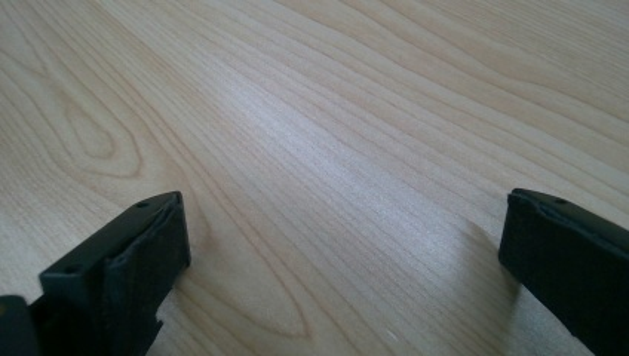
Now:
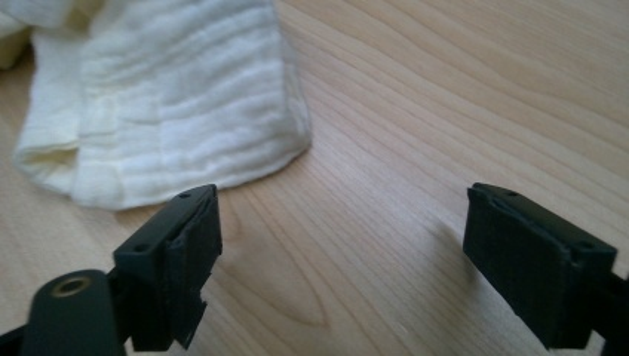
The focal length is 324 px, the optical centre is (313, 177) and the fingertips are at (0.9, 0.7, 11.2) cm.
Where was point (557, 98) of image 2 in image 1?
[539, 86]
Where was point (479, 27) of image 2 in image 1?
[457, 15]
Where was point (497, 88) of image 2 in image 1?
[479, 76]
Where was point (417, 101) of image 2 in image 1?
[397, 91]
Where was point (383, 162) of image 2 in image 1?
[364, 156]
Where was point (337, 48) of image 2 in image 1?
[311, 37]
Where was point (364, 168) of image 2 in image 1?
[344, 163]
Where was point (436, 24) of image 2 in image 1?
[414, 12]
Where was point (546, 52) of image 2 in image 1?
[526, 40]
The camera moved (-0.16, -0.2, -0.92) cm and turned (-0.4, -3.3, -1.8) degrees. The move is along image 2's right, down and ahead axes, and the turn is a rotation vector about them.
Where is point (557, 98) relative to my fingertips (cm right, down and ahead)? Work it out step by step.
In image 1: (539, 86)
Lens distortion: small, but the shift is too small to rely on once the turn is undone
Depth by eye ≈ 13.0 cm
Right of the camera = (x − centre x) × depth / focal length = (557 − 313) × 13.0 / 324 = 9.8 cm
Down from the camera = (y − centre y) × depth / focal length = (98 − 177) × 13.0 / 324 = -3.2 cm
Offset = (right, down, depth) − fingertips = (9.8, -3.2, 13.0) − (0.9, 0.7, 11.2) = (8.9, -3.9, 1.8) cm
Between the fingers? no
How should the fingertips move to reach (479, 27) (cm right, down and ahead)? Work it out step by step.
In image 1: (457, 15)
Lens distortion: small
Without the rotation = (457, 15) rotated by (0.4, 3.3, 1.8) degrees = (486, 13)
Shift in y = 13 − 27 = -14 px
Pixels from centre = 13 − 177 = -164 px
Depth = (focal length × move down − pixels from centre × move ahead) / shift = (324 × (-0.2) − (-164) × (-0.92)) / (-14) = (-64.8 − 150.88) / (-14) = -215.68 / (-14) = 15.4 cm
Right of the camera = (x − centre x) × depth / focal length = (479 − 313) × 15.4 / 324 = 7.9 cm
Down from the camera = (y − centre y) × depth / focal length = (27 − 177) × 15.4 / 324 = -7.1 cm
Offset = (right, down, depth) − fingertips = (7.9, -7.1, 15.4) − (0.9, 0.7, 11.2) = (7.0, -7.8, 4.2) cm
Between the fingers? no
